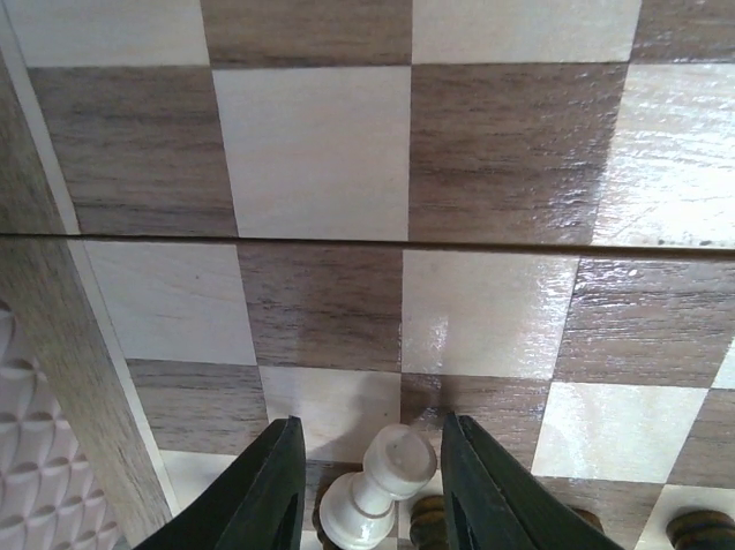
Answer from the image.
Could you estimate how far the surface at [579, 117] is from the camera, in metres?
0.067 m
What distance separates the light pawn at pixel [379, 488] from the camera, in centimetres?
9.4 cm
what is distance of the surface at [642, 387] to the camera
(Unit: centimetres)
9.0 cm
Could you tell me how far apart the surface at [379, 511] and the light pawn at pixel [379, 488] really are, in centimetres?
0.8 cm
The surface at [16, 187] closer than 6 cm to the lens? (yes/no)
no
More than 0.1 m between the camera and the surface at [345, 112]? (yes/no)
no
